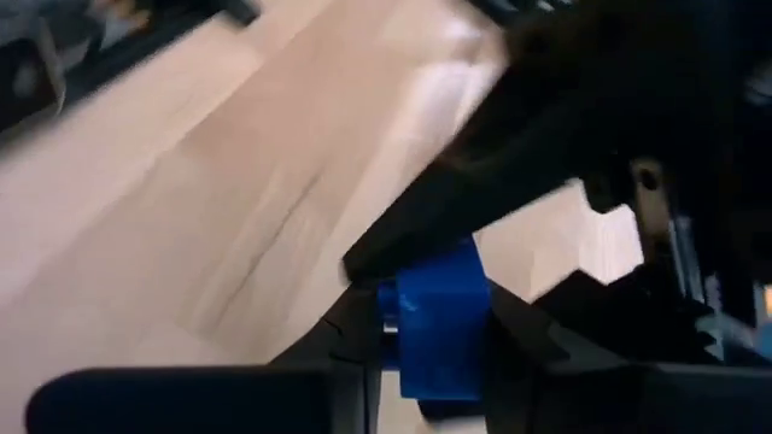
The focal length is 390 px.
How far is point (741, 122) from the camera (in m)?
0.076
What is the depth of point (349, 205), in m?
0.236
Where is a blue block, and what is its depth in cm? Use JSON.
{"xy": [440, 316], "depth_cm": 8.1}
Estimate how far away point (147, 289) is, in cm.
16.4
